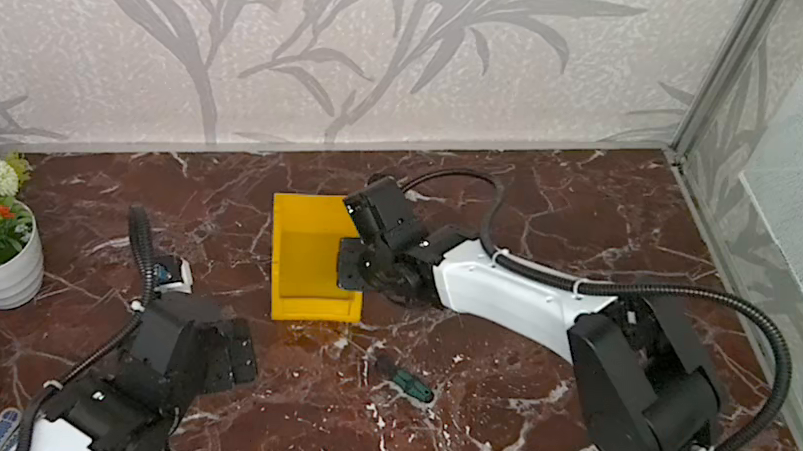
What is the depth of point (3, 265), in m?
0.950
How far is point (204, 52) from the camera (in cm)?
113.1
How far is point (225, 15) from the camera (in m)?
1.085
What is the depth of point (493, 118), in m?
1.245
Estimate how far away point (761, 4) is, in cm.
103.3
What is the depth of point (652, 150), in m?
1.251
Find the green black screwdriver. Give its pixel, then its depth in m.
(415, 383), 0.943 m
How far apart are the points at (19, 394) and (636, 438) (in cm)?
74.5
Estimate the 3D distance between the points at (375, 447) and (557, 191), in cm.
52.9
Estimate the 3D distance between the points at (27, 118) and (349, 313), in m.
0.644
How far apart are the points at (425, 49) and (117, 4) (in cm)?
46.7
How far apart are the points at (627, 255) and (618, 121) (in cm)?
26.6
